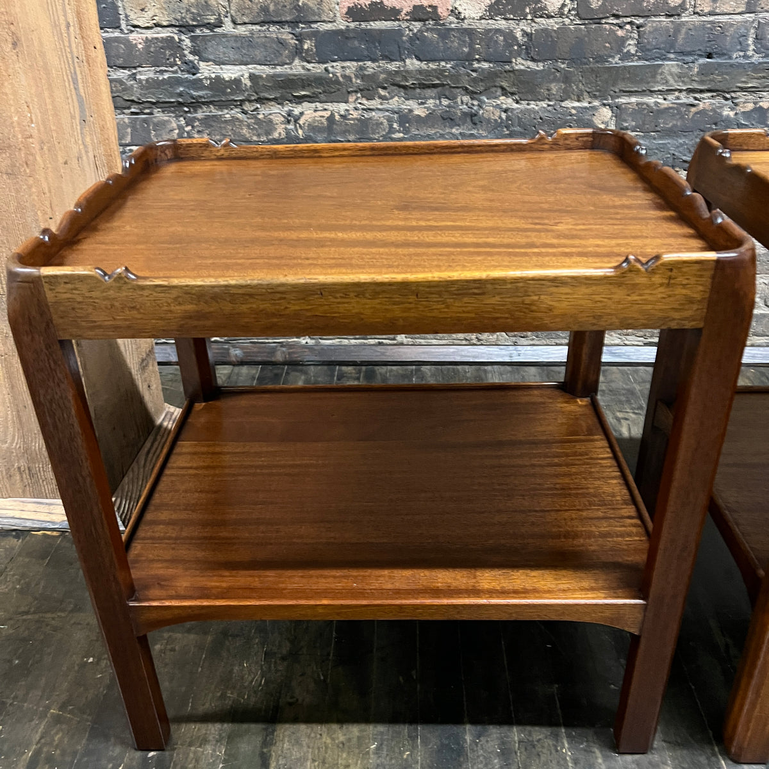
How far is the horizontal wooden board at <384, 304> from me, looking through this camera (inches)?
40.5
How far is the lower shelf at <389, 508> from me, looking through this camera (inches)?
51.9
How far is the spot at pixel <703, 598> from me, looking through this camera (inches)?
58.8
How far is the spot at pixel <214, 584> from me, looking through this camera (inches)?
47.8
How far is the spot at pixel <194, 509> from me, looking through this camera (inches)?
52.2
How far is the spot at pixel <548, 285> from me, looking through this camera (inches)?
40.0
